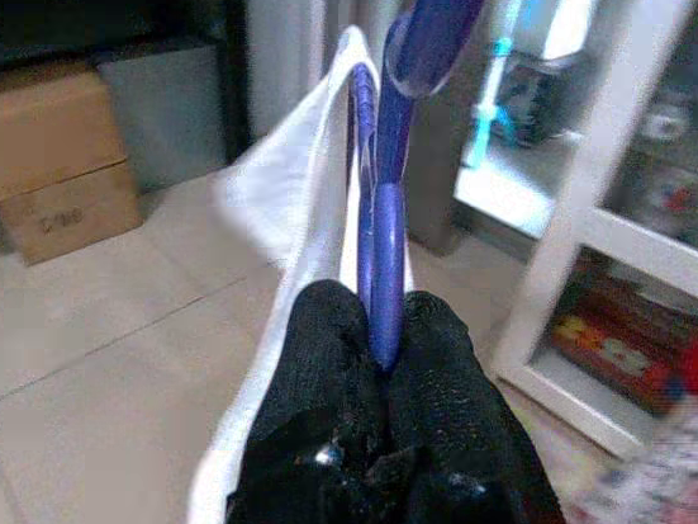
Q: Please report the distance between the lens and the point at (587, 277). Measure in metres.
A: About 0.919 metres.
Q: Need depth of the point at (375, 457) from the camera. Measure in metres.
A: About 0.062 metres.
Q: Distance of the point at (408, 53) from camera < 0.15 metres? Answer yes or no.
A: Yes.
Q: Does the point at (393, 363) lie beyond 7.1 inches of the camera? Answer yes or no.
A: No.
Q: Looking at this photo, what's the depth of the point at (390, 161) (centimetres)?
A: About 8.3 centimetres.
